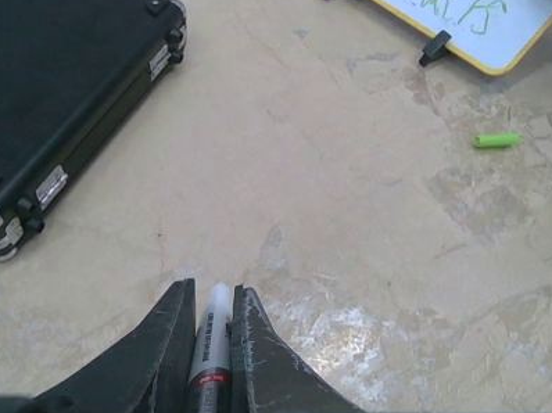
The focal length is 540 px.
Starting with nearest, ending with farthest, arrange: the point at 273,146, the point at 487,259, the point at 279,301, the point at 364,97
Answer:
the point at 279,301
the point at 487,259
the point at 273,146
the point at 364,97

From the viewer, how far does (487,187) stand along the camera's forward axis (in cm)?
51.3

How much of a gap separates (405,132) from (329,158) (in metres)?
0.09

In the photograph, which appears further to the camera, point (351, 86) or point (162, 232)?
point (351, 86)

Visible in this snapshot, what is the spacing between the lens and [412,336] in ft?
1.36

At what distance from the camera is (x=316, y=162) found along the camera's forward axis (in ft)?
1.65

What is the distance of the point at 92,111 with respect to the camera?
1.423ft

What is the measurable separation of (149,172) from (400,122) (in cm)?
25.4

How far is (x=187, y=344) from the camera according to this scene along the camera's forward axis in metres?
0.12

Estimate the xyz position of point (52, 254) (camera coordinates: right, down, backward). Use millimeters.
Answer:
(-176, 38, -414)

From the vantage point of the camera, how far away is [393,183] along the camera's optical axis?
0.50 meters

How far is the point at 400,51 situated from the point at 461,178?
0.18 metres

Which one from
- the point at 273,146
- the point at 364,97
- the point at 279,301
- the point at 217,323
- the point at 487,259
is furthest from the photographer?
the point at 364,97

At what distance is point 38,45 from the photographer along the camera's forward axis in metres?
0.46

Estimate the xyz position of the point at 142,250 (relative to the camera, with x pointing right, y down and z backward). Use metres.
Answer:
(-0.107, 0.035, -0.427)

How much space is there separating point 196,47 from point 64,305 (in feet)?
1.04

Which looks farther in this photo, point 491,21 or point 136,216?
point 491,21

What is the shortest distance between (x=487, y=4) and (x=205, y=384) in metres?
0.59

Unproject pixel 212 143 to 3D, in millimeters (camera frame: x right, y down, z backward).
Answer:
(-59, -59, -502)

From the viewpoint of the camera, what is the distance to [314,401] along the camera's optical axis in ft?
0.25

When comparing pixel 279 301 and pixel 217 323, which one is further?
pixel 279 301

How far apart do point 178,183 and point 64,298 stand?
137 millimetres

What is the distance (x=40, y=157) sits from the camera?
39.5 centimetres
